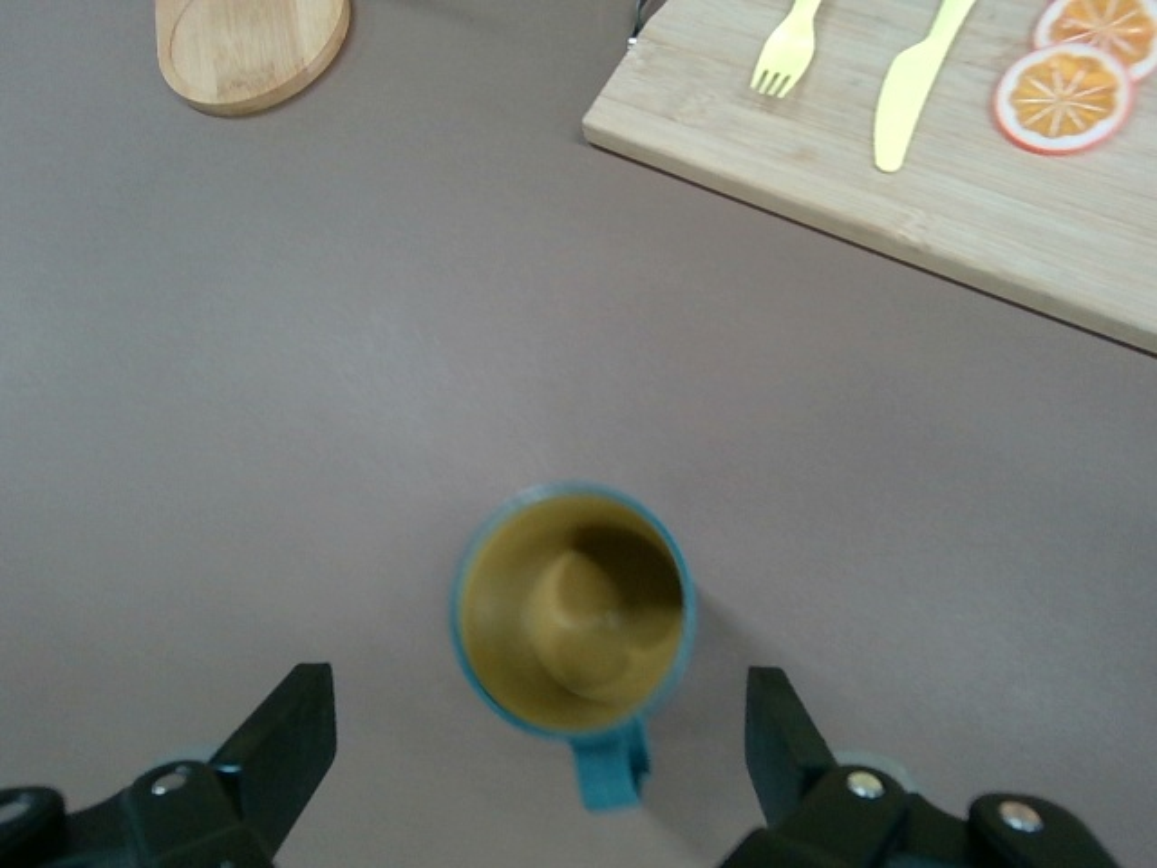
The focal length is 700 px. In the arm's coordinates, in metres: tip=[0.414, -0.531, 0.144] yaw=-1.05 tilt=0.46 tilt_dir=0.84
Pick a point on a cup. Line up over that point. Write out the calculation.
Cup: at (572, 604)
Where the gripper would land: (618, 698)
Gap right in the picture ≈ -0.019 m
Gap up in the picture ≈ 0.042 m
Picture right, in the arm's axes = (cos(yaw), sin(yaw)) = (cos(-1.05), sin(-1.05)) = (0.498, -0.867)
Picture up, in the arm's axes = (-sin(yaw), cos(yaw)) = (0.867, 0.498)
Move = gap right * picture right + gap up * picture up = -0.019 * (0.498, -0.867) + 0.042 * (0.867, 0.498) = (0.027, 0.037) m
New position = tip + move = (0.414, -0.531) + (0.027, 0.037) = (0.441, -0.494) m
Length of the move = sqrt(0.027^2 + 0.037^2) = 0.046 m
Lined up before the move (within 0.02 m)? 0.046 >= 0.02, so no
